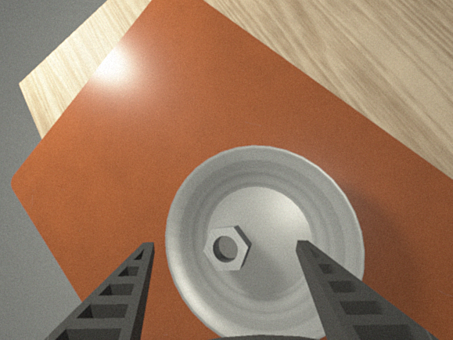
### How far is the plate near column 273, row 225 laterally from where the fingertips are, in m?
right: 0.060

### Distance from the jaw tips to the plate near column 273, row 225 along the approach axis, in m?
0.126

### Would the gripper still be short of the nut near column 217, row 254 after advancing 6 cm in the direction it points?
Yes.

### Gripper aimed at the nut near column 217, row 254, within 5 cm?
No.

